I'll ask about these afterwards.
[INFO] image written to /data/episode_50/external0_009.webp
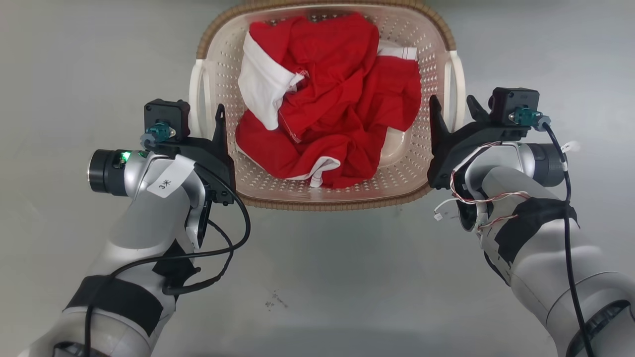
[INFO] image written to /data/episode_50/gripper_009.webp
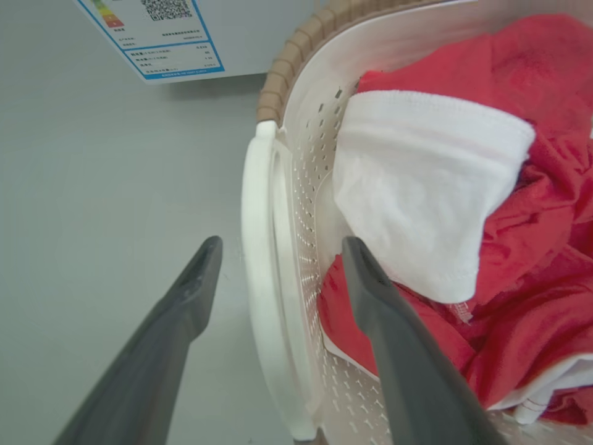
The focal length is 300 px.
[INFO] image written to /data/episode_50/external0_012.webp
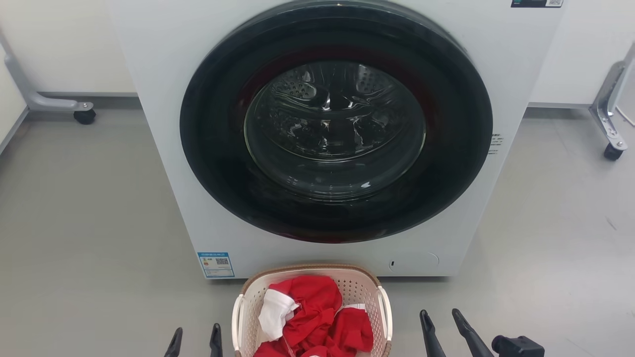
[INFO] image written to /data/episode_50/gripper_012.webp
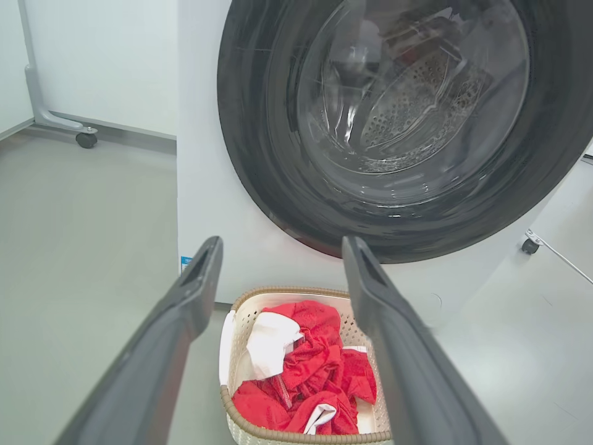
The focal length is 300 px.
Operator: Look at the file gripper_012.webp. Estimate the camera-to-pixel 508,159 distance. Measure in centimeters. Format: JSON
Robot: {"value_cm": 46.1}
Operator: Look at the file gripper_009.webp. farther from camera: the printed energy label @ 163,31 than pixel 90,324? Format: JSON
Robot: {"value": false}
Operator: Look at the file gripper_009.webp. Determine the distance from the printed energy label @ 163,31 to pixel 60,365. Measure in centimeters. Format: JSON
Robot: {"value_cm": 31.7}
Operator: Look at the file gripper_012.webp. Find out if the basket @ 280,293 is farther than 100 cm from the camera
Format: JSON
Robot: {"value": false}
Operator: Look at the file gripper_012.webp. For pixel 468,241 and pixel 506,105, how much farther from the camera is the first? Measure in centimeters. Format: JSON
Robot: {"value_cm": 8.4}
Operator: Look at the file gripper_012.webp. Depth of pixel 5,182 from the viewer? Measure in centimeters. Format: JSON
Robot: {"value_cm": 86.8}
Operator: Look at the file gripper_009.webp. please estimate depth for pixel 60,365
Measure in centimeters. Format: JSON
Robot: {"value_cm": 27.1}
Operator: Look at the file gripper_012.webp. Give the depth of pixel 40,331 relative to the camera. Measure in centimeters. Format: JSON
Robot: {"value_cm": 53.1}
